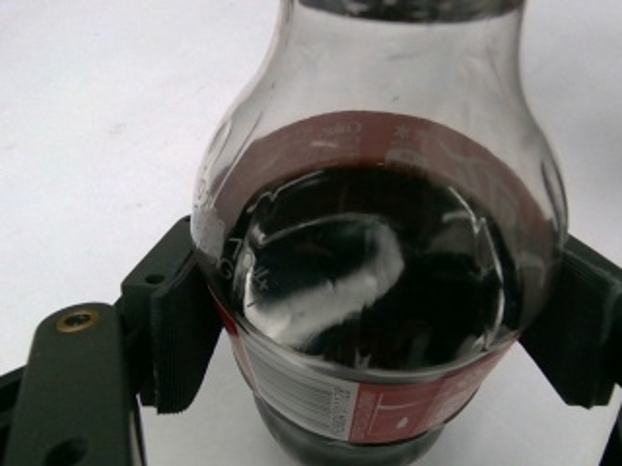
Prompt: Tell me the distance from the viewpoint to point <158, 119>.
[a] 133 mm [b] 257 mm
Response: b

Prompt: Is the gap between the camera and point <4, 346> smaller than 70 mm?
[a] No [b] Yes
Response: a

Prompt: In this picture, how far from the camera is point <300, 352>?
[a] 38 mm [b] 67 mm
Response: b

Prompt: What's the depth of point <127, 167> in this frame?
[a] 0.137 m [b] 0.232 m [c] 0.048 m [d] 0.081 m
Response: b

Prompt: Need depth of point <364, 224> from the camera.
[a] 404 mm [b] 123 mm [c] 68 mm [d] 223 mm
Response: c

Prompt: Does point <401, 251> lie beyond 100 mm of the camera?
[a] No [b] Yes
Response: a

